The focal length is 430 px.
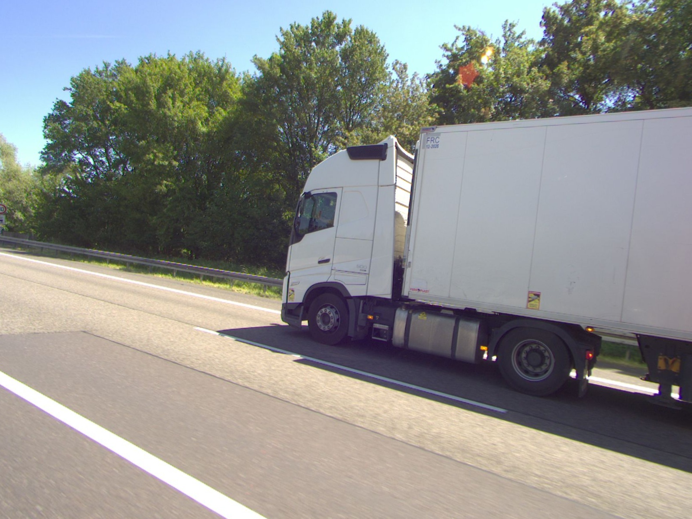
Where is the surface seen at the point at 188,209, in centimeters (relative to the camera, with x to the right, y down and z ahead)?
(-992, -299, 2729)

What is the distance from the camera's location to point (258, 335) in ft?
28.0

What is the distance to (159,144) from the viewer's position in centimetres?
3181

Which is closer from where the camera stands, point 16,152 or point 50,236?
point 50,236

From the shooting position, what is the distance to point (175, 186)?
2694 cm

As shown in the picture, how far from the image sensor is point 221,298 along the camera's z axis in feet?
47.8

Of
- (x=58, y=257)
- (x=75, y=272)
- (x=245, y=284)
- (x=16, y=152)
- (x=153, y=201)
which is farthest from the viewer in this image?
(x=16, y=152)

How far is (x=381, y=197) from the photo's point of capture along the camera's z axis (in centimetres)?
786

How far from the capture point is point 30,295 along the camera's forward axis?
10.3 meters

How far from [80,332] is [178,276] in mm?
16151

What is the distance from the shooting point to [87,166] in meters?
35.2

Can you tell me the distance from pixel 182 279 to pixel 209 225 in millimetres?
6158

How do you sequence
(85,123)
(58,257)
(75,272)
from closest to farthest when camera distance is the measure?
(75,272)
(58,257)
(85,123)

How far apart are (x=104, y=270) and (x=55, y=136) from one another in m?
19.3

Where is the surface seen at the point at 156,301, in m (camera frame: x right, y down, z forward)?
(-5.27, 1.12, 12.00)

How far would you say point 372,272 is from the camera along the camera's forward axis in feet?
25.6

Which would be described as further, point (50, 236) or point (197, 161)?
point (50, 236)

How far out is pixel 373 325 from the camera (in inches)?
305

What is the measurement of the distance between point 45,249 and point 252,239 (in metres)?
17.8

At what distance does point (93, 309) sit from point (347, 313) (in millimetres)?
5638

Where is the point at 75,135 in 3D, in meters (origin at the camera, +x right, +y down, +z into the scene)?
(-21.57, -9.48, 34.96)

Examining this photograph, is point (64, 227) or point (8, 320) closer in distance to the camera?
point (8, 320)

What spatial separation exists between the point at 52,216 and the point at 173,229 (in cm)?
1669
